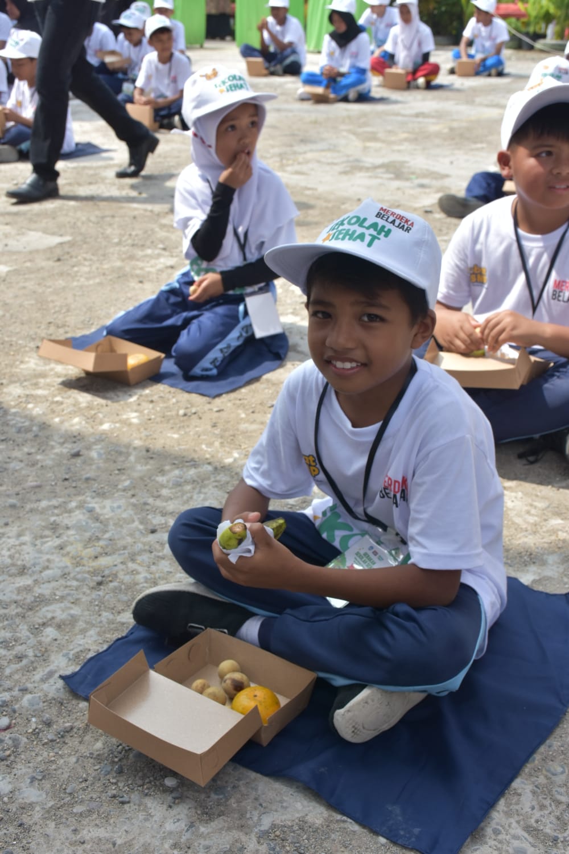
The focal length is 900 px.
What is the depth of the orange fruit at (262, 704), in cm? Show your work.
Opposite edges: (237, 693), (277, 711)
True size: about 9.8 cm
Size in pixels = sqrt((277 - 237)^2 + (711 - 693)^2) = 44 px
Distance = focal length * true size / size in pixels = 900 * 9.8 / 44 = 200.5 cm
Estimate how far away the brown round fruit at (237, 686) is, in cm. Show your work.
Opposite edges: (224, 692), (245, 675)
True size: about 6.3 cm
Size in pixels = sqrt((245 - 224)^2 + (692 - 675)^2) = 27 px
Distance = focal length * true size / size in pixels = 900 * 6.3 / 27 = 210.0 cm
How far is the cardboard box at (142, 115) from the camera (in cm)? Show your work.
Opposite edges: (125, 104), (158, 127)
True size: about 42.6 cm
Size in pixels = sqrt((158 - 125)^2 + (127 - 104)^2) = 40 px
Distance = focal length * true size / size in pixels = 900 * 42.6 / 40 = 958.5 cm
